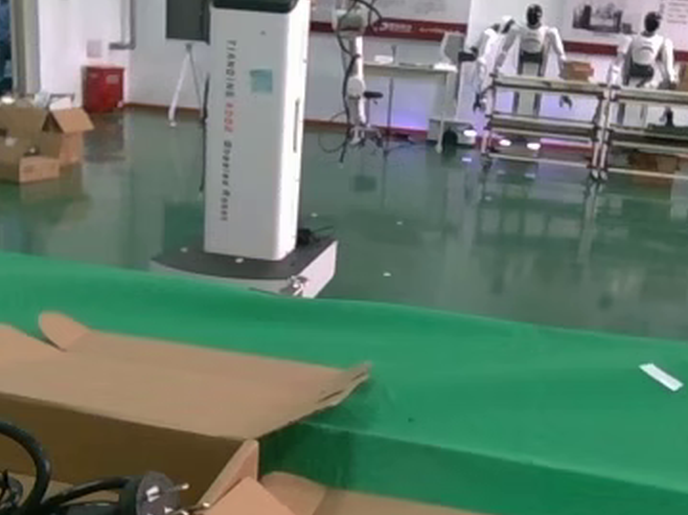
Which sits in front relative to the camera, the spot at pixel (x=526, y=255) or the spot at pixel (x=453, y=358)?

The spot at pixel (x=453, y=358).

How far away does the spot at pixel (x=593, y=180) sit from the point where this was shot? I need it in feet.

About 18.3 feet from the camera.

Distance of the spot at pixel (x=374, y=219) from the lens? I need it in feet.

Approximately 13.8 feet.

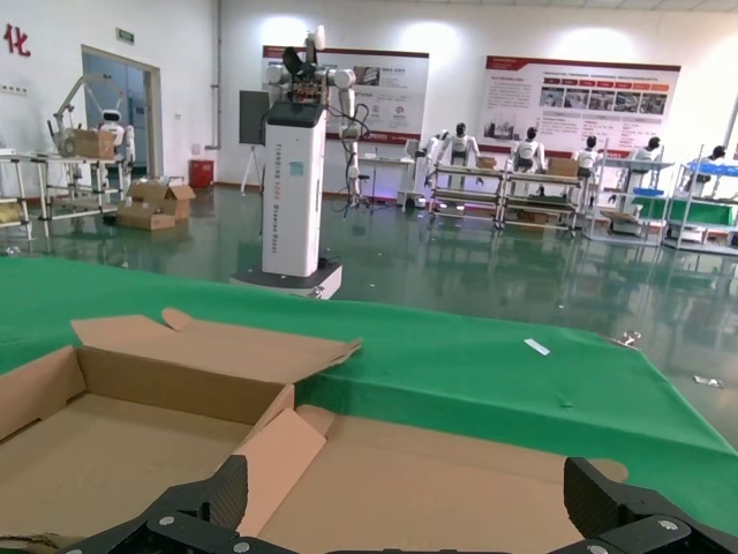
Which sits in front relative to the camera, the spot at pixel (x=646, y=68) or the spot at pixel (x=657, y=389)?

The spot at pixel (x=657, y=389).

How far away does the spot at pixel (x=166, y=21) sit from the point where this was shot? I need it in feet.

About 18.4 feet from the camera.

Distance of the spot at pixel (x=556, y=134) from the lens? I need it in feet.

Approximately 20.0 feet.

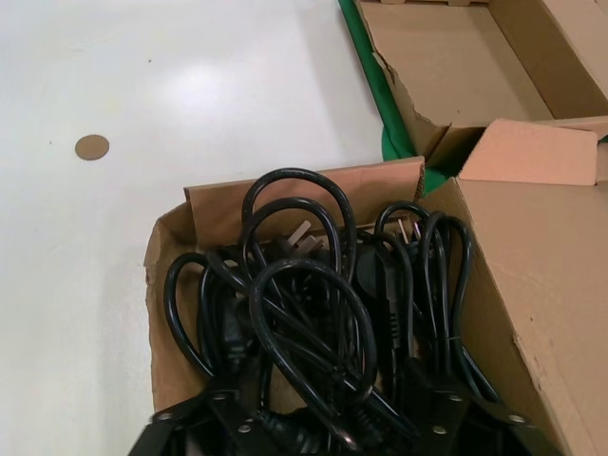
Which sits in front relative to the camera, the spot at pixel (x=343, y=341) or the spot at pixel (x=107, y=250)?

The spot at pixel (x=343, y=341).

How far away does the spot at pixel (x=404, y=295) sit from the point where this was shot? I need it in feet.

About 0.8 feet from the camera.

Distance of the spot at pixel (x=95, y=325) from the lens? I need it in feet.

Approximately 0.8 feet.

